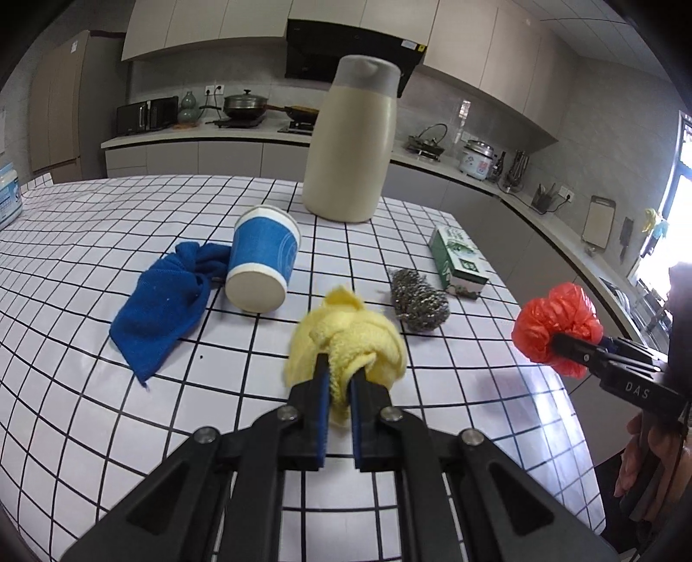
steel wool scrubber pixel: [418, 298]
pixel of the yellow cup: Yellow cup not visible
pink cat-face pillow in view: No
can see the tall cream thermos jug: Yes
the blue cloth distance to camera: 18.1 cm
